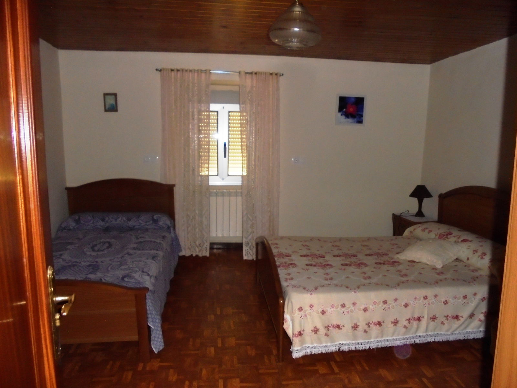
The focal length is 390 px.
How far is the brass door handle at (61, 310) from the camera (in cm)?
93.4
